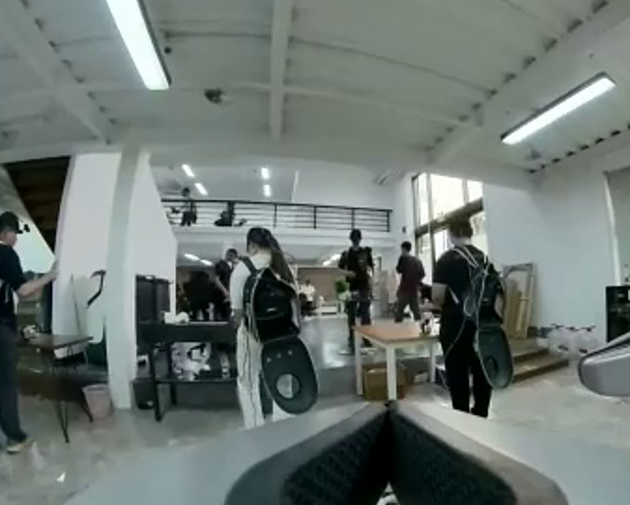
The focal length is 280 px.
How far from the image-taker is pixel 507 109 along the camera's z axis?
215.7 cm

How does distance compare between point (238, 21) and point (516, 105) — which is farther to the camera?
point (516, 105)

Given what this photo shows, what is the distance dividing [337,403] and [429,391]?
102.0 centimetres

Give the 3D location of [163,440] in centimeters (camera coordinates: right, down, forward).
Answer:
(-128.4, 144.6, 197.0)

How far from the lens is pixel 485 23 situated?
1472mm

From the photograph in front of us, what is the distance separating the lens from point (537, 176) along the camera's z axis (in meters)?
3.568

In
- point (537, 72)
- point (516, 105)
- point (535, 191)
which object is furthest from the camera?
point (535, 191)

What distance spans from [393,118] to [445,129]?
2.182 feet

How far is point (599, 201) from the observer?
2500 millimetres

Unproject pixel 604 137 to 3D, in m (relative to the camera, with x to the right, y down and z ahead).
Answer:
(3.565, -1.600, 2.279)

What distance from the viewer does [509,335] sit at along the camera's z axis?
374.4 cm

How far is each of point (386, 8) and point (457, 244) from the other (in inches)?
71.00

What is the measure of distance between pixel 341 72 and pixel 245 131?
1.368 meters

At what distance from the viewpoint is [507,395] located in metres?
2.211

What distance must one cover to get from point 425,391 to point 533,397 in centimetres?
116.5

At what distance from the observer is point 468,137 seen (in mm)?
2691

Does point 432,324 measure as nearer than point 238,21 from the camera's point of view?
No

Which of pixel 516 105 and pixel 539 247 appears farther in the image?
pixel 539 247

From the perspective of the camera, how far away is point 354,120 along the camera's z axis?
2968 mm

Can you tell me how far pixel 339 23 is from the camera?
5.710 ft

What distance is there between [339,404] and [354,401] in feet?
0.593

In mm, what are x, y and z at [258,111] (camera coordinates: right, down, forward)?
(-628, -1467, 2884)

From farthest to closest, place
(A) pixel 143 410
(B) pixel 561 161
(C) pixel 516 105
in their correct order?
1. (B) pixel 561 161
2. (A) pixel 143 410
3. (C) pixel 516 105
